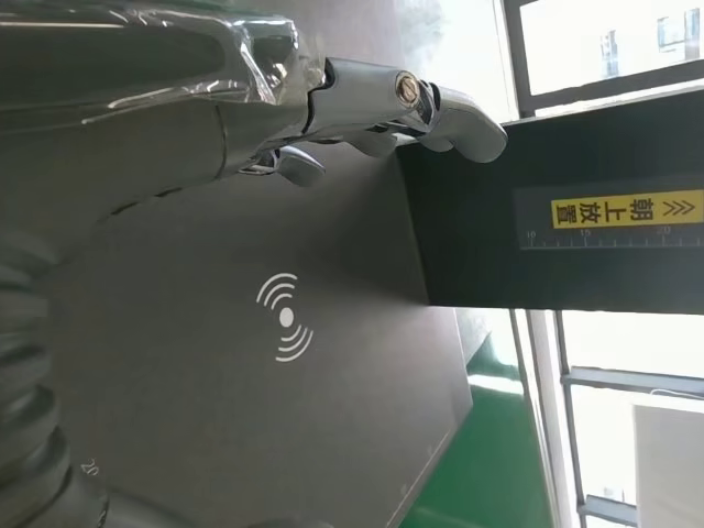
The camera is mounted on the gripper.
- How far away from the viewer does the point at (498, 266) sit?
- 0.325 metres
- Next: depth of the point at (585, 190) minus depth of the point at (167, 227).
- 0.080 metres
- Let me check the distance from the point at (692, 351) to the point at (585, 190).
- 2.188 metres
